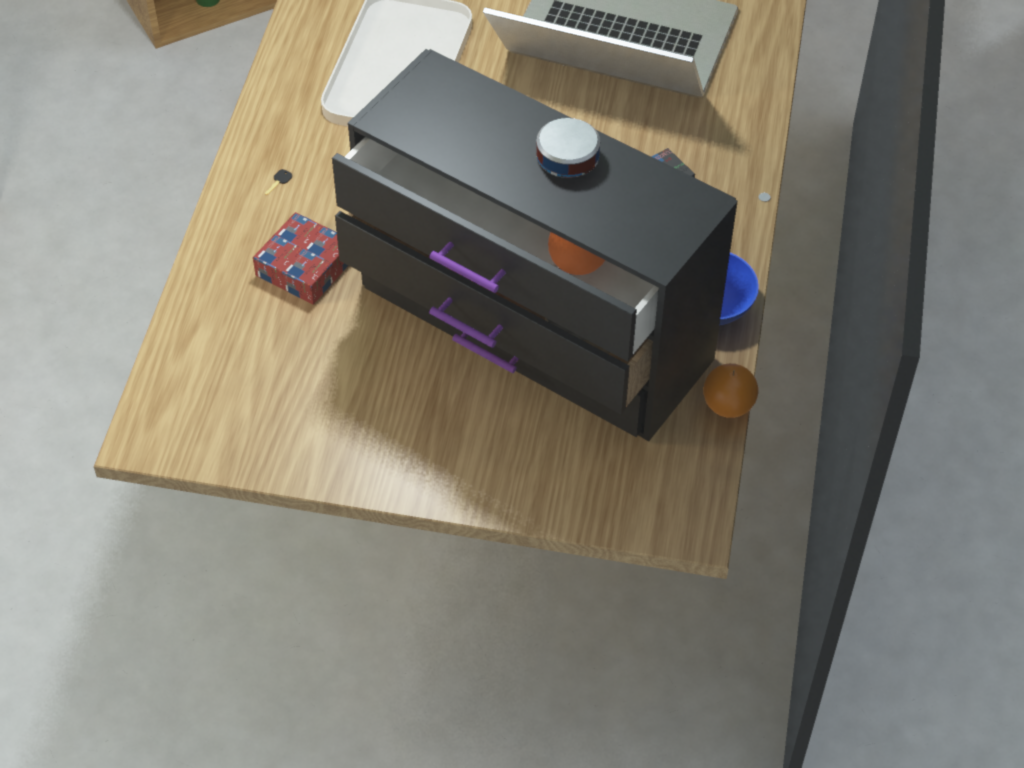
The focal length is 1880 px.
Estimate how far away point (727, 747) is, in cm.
308.9
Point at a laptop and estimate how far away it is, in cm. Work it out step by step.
Pixel: (627, 22)
Edges: (528, 5), (720, 52)
Size in pixels = sqrt((720 - 528)**2 + (52 - 5)**2) = 198 px
Physical size ~ 34.0 cm
Depth = focal length * physical size / size in pixels = 1880 * 34.0 / 198 = 322.8 cm
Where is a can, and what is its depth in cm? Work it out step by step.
Pixel: (568, 147)
Edges: (536, 148), (599, 148)
Size in pixels = 599 - 536 = 63 px
Physical size ~ 8.4 cm
Depth = focal length * physical size / size in pixels = 1880 * 8.4 / 63 = 250.7 cm
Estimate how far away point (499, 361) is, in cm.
266.6
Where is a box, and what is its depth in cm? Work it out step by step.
Pixel: (300, 258)
Edges: (274, 234), (330, 285)
Size in pixels = sqrt((330 - 274)**2 + (285 - 234)**2) = 76 px
Physical size ~ 11.8 cm
Depth = focal length * physical size / size in pixels = 1880 * 11.8 / 76 = 291.9 cm
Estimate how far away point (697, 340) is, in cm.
263.0
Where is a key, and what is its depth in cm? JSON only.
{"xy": [280, 179], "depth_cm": 296.3}
